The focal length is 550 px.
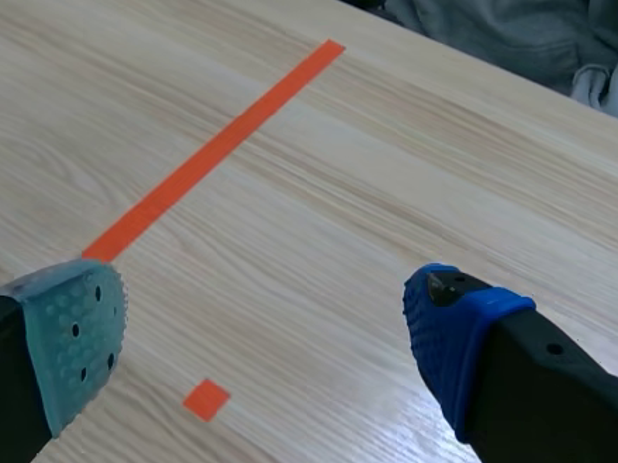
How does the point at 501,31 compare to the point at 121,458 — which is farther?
the point at 501,31

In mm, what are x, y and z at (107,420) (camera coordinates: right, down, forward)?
(-108, 101, 288)

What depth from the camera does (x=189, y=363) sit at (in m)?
0.311

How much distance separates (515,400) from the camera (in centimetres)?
9.7

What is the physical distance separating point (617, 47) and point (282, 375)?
563 mm

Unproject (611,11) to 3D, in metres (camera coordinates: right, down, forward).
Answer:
(0.337, -0.244, 0.620)

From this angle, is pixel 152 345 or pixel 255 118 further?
pixel 255 118

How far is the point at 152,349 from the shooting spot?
315mm

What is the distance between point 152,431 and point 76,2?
42.1 centimetres

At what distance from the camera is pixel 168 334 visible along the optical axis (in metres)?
0.322

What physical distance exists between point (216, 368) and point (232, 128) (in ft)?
0.657

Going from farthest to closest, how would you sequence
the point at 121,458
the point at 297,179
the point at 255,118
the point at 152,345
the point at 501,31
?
the point at 501,31
the point at 255,118
the point at 297,179
the point at 152,345
the point at 121,458

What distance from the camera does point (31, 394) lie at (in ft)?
0.323

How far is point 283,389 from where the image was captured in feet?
1.002

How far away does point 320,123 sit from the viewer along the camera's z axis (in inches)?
17.56

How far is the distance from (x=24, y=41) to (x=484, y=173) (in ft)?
1.318

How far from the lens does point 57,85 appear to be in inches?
17.76

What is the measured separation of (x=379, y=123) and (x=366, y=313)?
0.178 m

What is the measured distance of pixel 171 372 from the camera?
1.007 feet

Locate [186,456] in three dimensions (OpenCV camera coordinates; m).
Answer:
(-0.064, 0.117, 0.279)

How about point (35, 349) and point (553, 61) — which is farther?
point (553, 61)

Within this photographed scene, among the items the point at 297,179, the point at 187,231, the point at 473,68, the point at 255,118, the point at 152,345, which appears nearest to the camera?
the point at 152,345

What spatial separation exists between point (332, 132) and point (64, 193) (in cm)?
20.3
